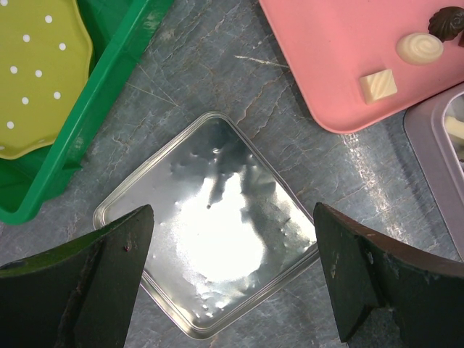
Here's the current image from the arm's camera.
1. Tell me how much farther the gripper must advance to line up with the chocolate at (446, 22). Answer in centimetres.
around 18.1 cm
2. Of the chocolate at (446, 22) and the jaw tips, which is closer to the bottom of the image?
the jaw tips
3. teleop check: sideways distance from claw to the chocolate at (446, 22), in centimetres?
right by 18.8 cm
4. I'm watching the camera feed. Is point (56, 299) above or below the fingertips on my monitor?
below
